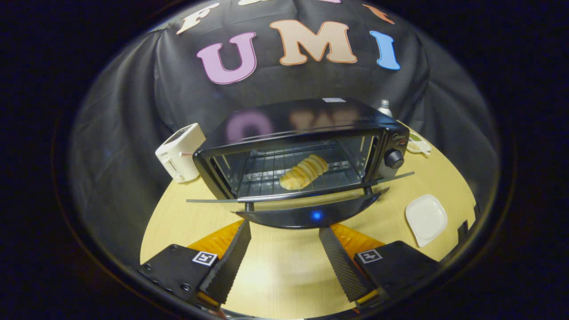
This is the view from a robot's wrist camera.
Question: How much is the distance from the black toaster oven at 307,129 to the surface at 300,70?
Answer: 501 mm.

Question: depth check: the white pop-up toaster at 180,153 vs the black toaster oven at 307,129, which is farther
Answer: The white pop-up toaster.

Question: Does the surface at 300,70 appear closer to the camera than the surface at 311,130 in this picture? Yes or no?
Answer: No.

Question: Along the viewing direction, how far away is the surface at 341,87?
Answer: 533 mm.

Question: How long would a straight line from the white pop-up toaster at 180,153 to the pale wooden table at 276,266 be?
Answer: 387 mm.

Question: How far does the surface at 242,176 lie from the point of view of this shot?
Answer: 302 mm.

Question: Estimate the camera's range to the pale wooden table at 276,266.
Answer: 202 mm.

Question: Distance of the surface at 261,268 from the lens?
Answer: 200 mm.

